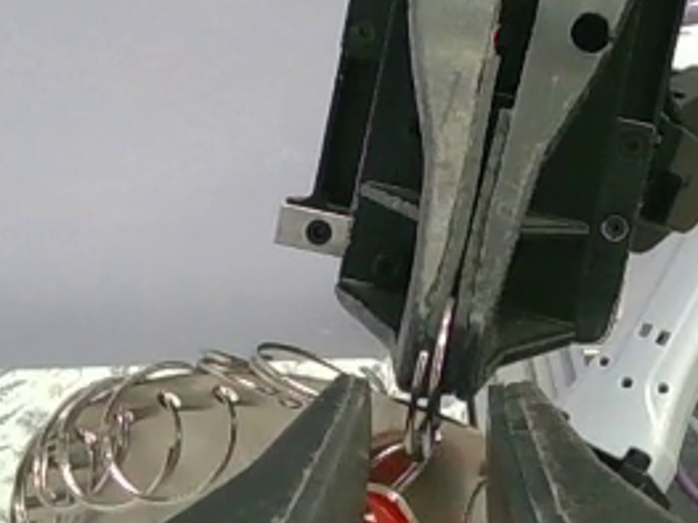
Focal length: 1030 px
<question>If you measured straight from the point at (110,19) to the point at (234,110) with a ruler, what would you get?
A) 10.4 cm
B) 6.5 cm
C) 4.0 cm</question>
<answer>A) 10.4 cm</answer>
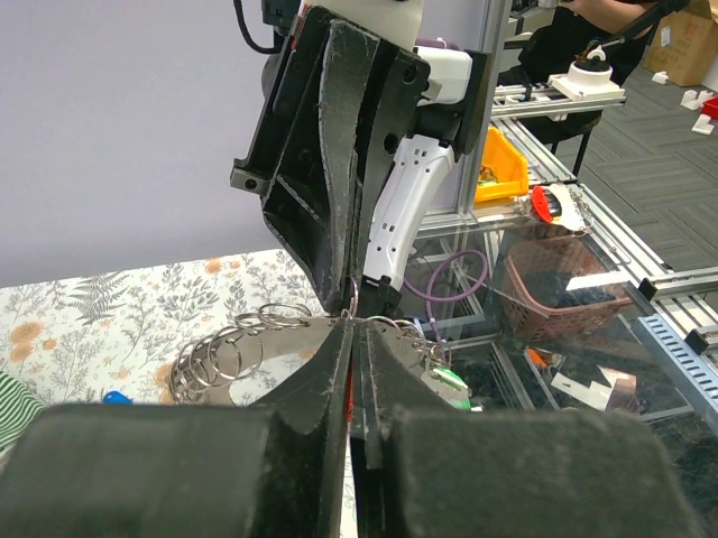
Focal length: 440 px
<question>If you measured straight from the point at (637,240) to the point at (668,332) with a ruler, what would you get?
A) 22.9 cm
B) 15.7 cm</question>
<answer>A) 22.9 cm</answer>
